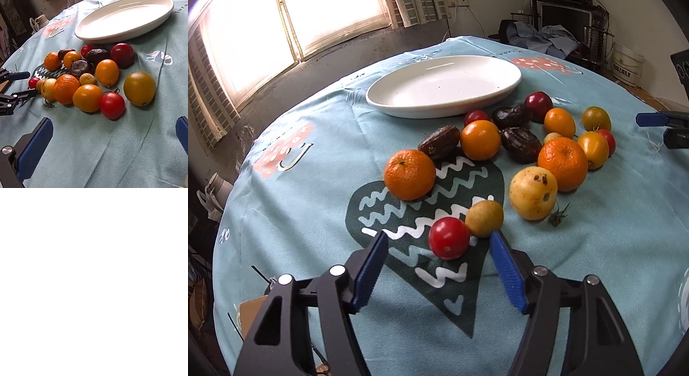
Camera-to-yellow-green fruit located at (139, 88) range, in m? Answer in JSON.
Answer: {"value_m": 0.154}
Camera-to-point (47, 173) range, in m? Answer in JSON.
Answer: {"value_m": 0.162}
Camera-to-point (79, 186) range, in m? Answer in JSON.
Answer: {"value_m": 0.135}
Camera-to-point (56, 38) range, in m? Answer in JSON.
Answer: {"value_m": 0.464}
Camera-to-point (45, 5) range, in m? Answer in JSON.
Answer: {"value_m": 1.423}
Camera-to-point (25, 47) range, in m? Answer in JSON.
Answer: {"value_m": 0.560}
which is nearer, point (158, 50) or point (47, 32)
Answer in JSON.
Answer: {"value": "point (158, 50)"}
